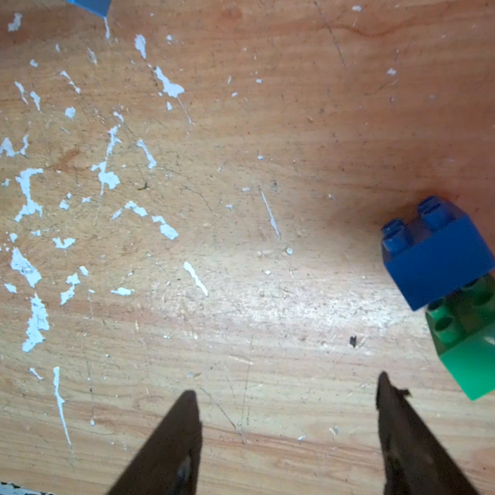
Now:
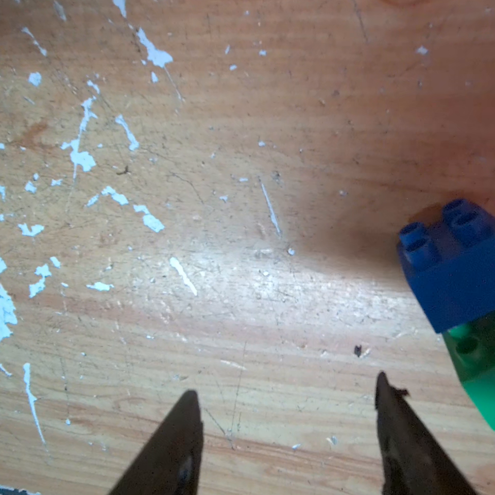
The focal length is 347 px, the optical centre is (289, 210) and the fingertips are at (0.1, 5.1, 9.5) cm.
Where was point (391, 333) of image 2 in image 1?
[382, 323]
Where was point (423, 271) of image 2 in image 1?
[397, 256]
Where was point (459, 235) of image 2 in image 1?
[427, 222]
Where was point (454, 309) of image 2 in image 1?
[425, 288]
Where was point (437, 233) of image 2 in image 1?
[412, 225]
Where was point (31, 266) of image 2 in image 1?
[62, 275]
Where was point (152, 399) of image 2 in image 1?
[168, 397]
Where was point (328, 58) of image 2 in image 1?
[314, 83]
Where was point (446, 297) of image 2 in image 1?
[418, 277]
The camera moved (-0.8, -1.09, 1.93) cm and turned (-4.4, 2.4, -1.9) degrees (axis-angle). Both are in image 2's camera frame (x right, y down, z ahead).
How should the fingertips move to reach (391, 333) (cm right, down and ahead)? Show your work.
Same point in image 1: (382, 323)
Lens distortion: small
With the camera's turn undone = (382, 323) rotated by (4.4, -2.4, 1.9) degrees = (362, 296)
Parallax in y = 296 - 333 = -37 px
Pixels from centre = 296 - 210 = 86 px
Depth = (focal length * move down - pixels from centre * move ahead) / parallax = (347 * (-1.09) - 86 * 1.93) / (-37) = (-378.23 - 165.98) / (-37) = -544.21 / (-37) = 14.7 cm
Right of the camera ~ 4.3 cm
Down from the camera ~ 4.9 cm
Offset = (right, down, depth) - fingertips = (4.3, 4.9, 14.7) - (0.1, 5.1, 9.5) = (4.2, -0.2, 5.2) cm
Between the fingers? no
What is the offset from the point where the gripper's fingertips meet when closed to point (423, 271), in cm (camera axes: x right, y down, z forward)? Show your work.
Same point in image 1: (397, 256)
Lens distortion: small
With the camera's turn undone = (397, 256) rotated by (4.4, -2.4, 1.9) degrees = (379, 232)
Parallax in x = 379 - 423 = -44 px
Pixels from centre = 379 - 289 = 90 px
Depth = (focal length * move right - pixels from centre * move ahead) / parallax = (347 * (-0.8) - 90 * 1.93) / (-44) = (-277.6 - 173.7) / (-44) = -451.3 / (-44) = 10.3 cm
Right of the camera = (x - centre x) * depth / focal length = (423 - 289) * 10.3 / 347 = 4.0 cm
Down from the camera = (y - centre y) * depth / focal length = (271 - 210) * 10.3 / 347 = 1.8 cm
Offset = (right, down, depth) - fingertips = (4.0, 1.8, 10.3) - (0.1, 5.1, 9.5) = (3.9, -3.3, 0.8) cm
Between the fingers? no
